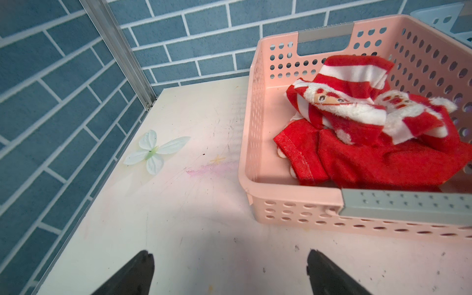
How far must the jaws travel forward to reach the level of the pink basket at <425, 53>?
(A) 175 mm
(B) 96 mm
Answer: A
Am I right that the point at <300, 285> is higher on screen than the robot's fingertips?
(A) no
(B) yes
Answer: A
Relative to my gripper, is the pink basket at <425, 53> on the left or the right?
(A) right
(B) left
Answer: A
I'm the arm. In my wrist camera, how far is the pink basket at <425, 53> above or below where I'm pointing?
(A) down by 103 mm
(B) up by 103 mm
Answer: B
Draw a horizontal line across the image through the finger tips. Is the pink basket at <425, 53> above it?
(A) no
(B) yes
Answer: B
